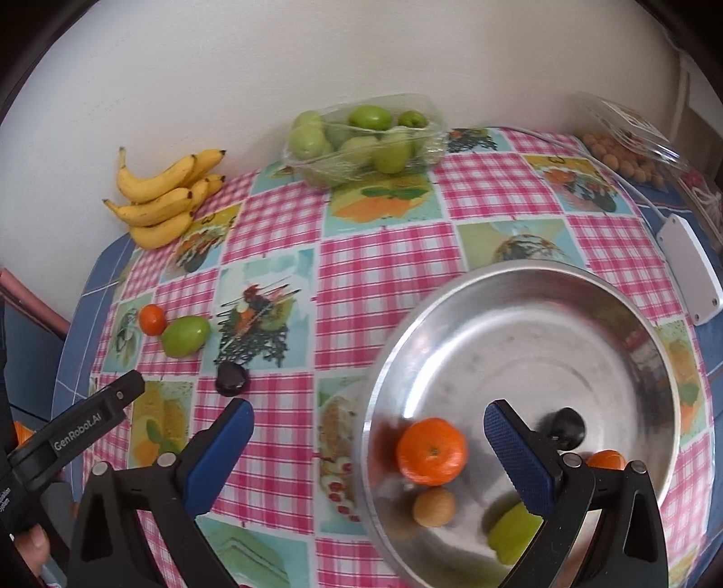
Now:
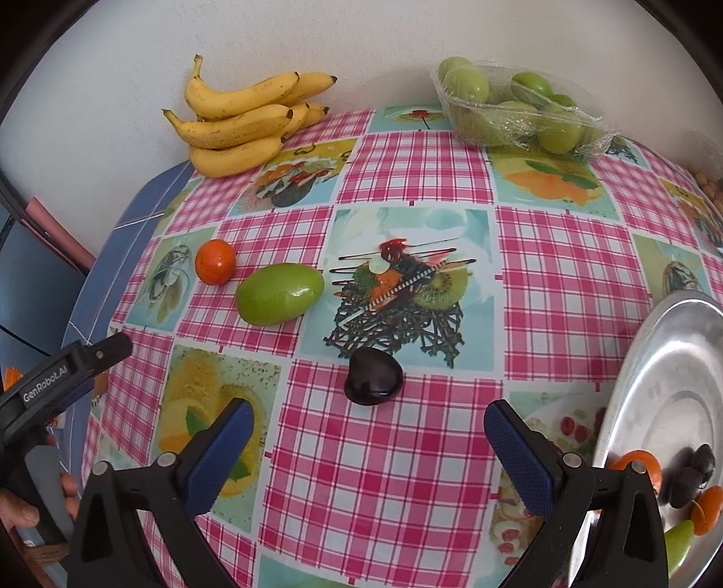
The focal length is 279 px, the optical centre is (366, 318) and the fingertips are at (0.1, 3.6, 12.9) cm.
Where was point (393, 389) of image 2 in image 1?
[243, 386]
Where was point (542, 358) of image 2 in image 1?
[343, 351]
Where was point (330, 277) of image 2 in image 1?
[217, 320]
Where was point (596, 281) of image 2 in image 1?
[401, 281]
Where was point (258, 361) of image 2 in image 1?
[181, 381]
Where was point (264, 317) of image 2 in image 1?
[177, 353]
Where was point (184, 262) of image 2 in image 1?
[135, 321]
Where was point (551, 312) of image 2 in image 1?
[354, 316]
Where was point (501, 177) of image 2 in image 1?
[331, 214]
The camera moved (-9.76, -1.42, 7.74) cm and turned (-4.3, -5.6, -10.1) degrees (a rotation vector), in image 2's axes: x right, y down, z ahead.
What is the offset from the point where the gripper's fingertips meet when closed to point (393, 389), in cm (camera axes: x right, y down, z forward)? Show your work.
In image 1: (243, 386)
Lens distortion: too large to triangulate
Depth ≈ 13.0 cm
Right of the camera = (x − centre x) × depth / focal length = (393 − 366) × 13.0 / 279 = 1.3 cm
Down from the camera = (y − centre y) × depth / focal length = (389 − 318) × 13.0 / 279 = 3.3 cm
Offset = (right, down, depth) − fingertips = (1.3, 3.3, 13.0) − (0.1, 3.6, 12.9) = (1.2, -0.3, 0.1) cm
Between the fingers? yes
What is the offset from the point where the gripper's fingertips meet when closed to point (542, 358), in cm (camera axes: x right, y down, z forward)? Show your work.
In image 1: (343, 351)
Lens distortion: too large to triangulate
Depth ≈ 13.2 cm
Right of the camera ≈ 9.8 cm
Down from the camera ≈ 2.2 cm
Offset = (right, down, depth) − fingertips = (9.8, 2.2, 13.2) − (0.1, 3.6, 12.9) = (9.7, -1.4, 0.3) cm
Between the fingers? no
